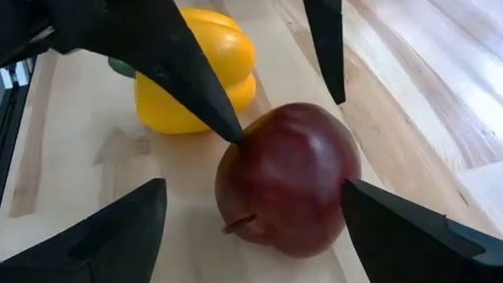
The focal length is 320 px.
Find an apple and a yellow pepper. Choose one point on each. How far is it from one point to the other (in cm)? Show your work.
Apple: pixel (288, 179), depth ~ 13.2 cm
Yellow pepper: pixel (221, 52), depth ~ 18.4 cm
Difference across the image ~ 7.2 cm
Depth difference = 18.4 - 13.2 = 5.2 cm
Straight-line distance = sqrt(difference across the image**2 + depth difference**2) = sqrt(7.2**2 + 5.2**2) = 8.9 cm
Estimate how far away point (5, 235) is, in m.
0.188
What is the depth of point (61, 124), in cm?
24.2
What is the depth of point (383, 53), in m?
0.264
